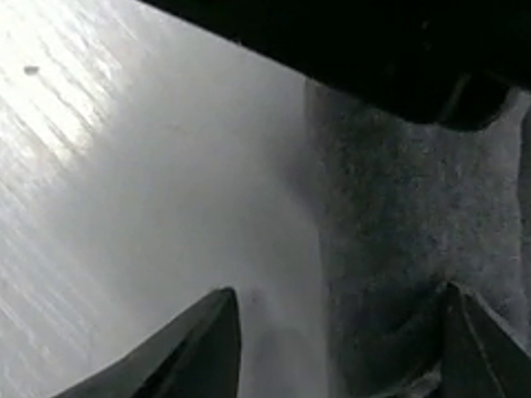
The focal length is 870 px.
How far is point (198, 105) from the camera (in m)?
0.173
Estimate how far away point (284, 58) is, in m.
0.082
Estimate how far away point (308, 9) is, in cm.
8.0
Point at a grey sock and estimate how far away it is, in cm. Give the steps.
Pixel: (421, 215)
Edges: (322, 248), (519, 250)
Span in pixels = sqrt((519 - 322)**2 + (250 - 248)**2) = 197 px
Real span ~ 3.8 cm
Depth = focal length * real span / span in pixels = 870 * 3.8 / 197 = 16.8 cm
